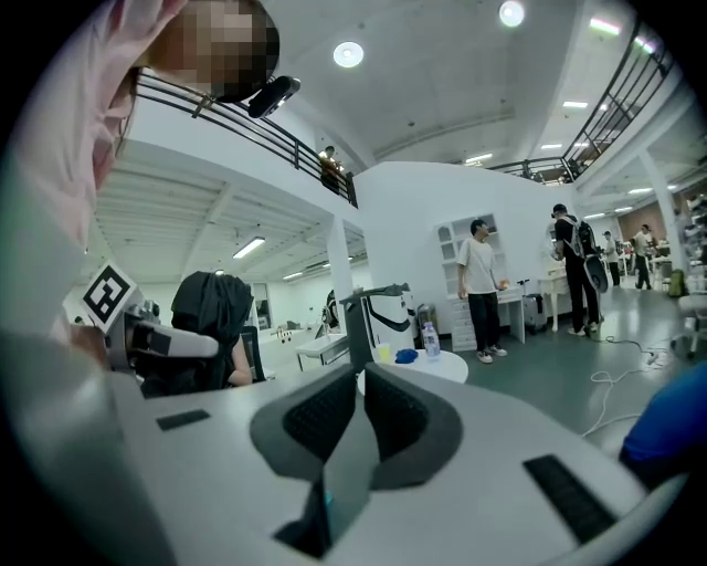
For this image, determine the depth of point (313, 291). Report lengths in cm. No need to be exact.
Answer:
About 614 cm.
Range to the bottle at (431, 344)? Report lengths in cm. No need to be exact.
Answer:
About 71 cm.
Depth of point (404, 346) from the viewer? Report lengths in cm. No need to be exact.
Answer:
About 164 cm.
What distance is there between point (413, 260) and the bottle at (431, 344)? Report lengths in cm. No need to be exact.
Answer:
About 227 cm.
Tell me how far into the scene point (413, 260) sits, measured from the camera. Report lengths in cm. No need to be exact.
Answer:
About 279 cm.
Tell me the distance from the viewpoint to point (488, 207). Report lengths in cm. No need to be exact.
Answer:
About 212 cm.
How far into the scene is point (304, 239), counting from the camera? Report lengths in cm. No need to be exact.
Answer:
About 334 cm.
